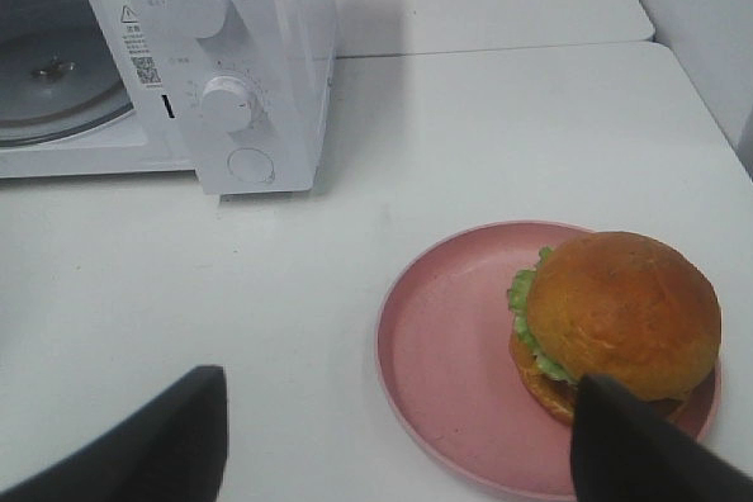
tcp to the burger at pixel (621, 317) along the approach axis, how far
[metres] 0.187
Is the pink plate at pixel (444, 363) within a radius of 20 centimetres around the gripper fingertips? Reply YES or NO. NO.
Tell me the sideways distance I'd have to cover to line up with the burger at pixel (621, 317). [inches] right by 4.5
